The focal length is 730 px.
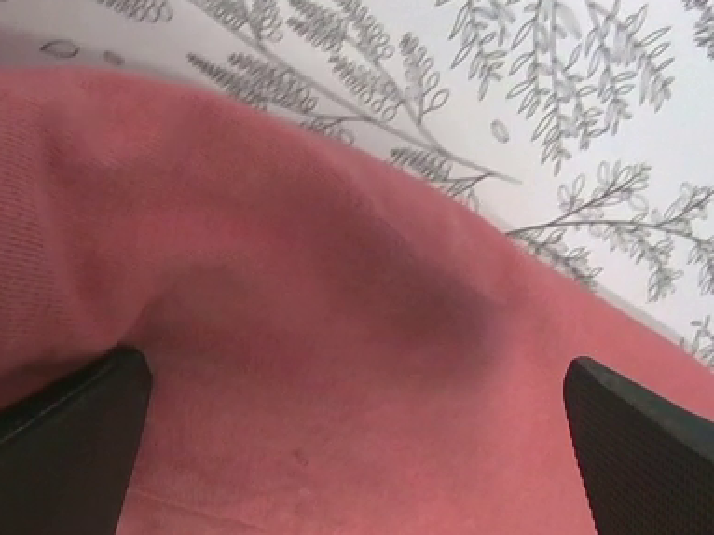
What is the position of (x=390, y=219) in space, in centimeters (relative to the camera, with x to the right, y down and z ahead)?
(0.7, -1.0, 15.2)

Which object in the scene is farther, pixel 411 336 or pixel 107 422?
pixel 411 336

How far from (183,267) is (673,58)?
125 mm

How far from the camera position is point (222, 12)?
13.8cm

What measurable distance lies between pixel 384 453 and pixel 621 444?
0.248 feet

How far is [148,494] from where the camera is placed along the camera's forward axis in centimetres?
16.2

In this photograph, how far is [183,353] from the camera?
150 millimetres

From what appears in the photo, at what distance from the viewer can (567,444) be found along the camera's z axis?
0.199 m

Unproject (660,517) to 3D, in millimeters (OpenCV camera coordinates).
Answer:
(43, 35, 101)

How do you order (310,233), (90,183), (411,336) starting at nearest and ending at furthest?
(90,183), (310,233), (411,336)

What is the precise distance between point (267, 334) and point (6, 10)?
0.255 feet

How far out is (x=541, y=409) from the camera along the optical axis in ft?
0.625

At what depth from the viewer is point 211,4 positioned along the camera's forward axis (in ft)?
0.448

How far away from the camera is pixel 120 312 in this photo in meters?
0.135

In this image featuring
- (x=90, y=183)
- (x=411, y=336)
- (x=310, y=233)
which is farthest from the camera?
(x=411, y=336)

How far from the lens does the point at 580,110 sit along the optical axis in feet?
0.562

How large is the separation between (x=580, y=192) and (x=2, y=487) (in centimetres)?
14.0

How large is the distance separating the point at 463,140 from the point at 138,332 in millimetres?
80

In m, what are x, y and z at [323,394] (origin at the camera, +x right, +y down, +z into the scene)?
(-0.008, 0.029, 0.168)

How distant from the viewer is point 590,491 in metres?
0.132

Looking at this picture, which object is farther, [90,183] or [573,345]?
[573,345]

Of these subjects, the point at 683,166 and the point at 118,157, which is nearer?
the point at 118,157

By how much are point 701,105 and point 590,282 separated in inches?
2.04
